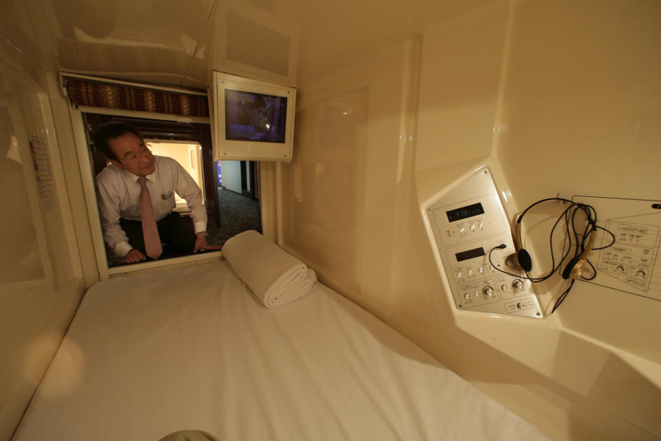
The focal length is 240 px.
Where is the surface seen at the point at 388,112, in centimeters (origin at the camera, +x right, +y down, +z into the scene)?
(24, -45, 101)

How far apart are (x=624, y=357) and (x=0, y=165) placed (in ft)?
5.89

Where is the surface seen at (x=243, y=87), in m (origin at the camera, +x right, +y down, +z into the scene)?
(-0.48, -0.74, 1.35)

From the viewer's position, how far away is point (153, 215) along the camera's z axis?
1653 mm

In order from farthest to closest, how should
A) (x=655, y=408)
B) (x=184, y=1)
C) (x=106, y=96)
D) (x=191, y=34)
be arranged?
1. (x=106, y=96)
2. (x=191, y=34)
3. (x=184, y=1)
4. (x=655, y=408)

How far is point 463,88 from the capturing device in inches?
30.9

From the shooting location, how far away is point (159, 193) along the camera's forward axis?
168cm

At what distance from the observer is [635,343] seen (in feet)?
1.81

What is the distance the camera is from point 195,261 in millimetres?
1855

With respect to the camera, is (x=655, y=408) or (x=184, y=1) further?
(x=184, y=1)

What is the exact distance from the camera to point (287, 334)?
103cm

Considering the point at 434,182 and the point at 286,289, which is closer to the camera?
the point at 434,182

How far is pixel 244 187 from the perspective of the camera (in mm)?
2037

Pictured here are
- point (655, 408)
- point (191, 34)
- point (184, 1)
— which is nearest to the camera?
point (655, 408)

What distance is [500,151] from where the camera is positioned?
0.73 m

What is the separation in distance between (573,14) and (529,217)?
0.50 meters

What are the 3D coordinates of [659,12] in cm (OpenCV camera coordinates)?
(67, -43, 50)

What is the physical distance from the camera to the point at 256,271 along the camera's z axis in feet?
4.44

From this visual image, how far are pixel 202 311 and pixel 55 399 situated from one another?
506 millimetres

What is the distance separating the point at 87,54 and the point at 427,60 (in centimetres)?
153

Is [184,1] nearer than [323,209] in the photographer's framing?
Yes

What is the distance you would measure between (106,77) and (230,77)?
2.57 feet

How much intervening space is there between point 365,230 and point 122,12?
122 centimetres
